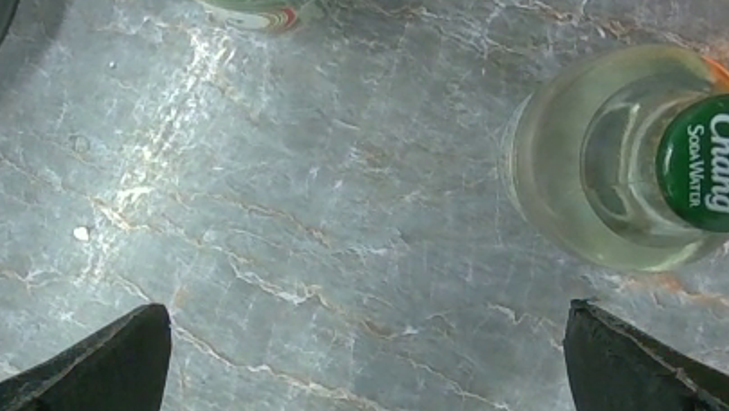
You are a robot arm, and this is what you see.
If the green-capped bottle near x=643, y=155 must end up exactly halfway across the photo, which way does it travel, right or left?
left

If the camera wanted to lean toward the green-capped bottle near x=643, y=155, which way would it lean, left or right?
right

